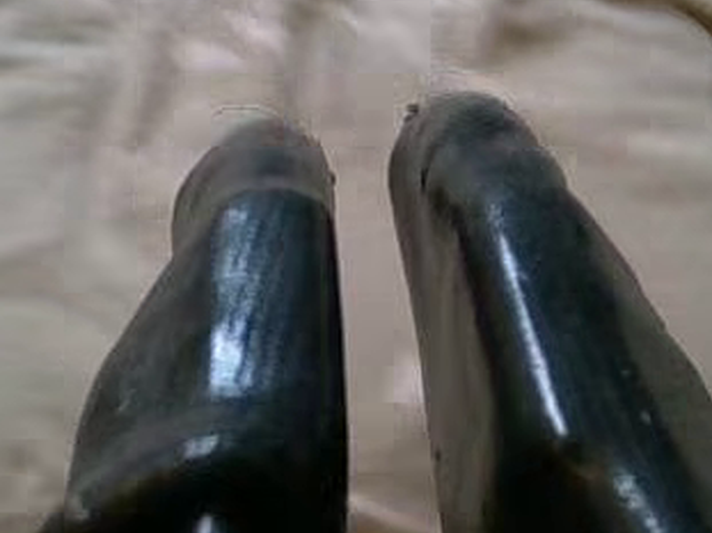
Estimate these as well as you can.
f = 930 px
Question: What distance separates the point at (5,46) from the camera? Answer in cm. Round it. Digits only.
Answer: 43

Question: Please verify whether the lens is less than 30cm from the point at (669,92).
Answer: No

Question: need distance the point at (252,10) to the point at (639,300)
Answer in cm. Round it. Digits only.
Answer: 37

Question: What is the distance between the camera and the point at (697,264)? Answer in cm. Round it. Digits only.
Answer: 34

Question: Between the point at (669,92) and the point at (697,264), how far is it? Answer in cm. Round it. Digits only.
Answer: 8

Question: What is the depth value of the point at (456,24)? Answer in cm. Round it. Digits only.
Answer: 40

Question: Between the point at (5,46) and the point at (335,42), how far is it? Answer in cm. Round it. Digits only.
Answer: 15

Question: Range to the point at (252,10)? Answer in cm. Round it. Digits only.
Answer: 42

